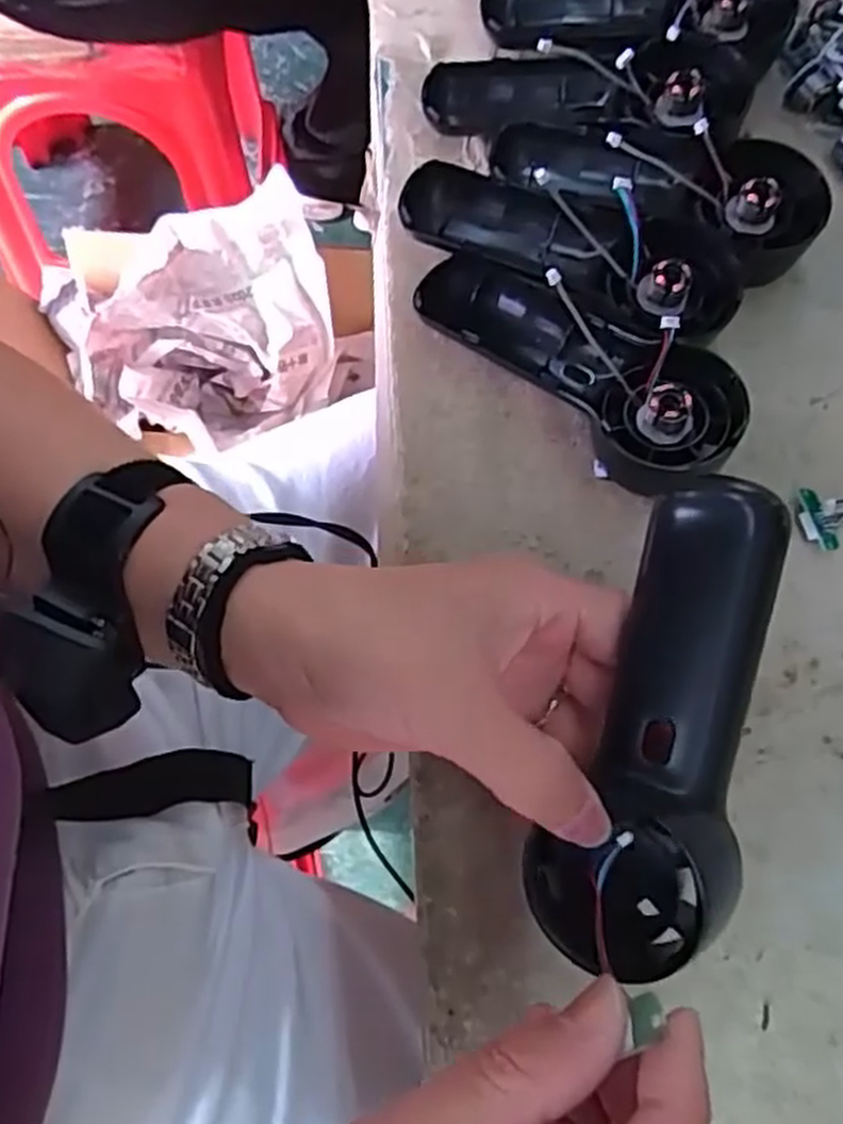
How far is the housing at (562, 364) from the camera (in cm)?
37.0
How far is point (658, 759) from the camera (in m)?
0.25
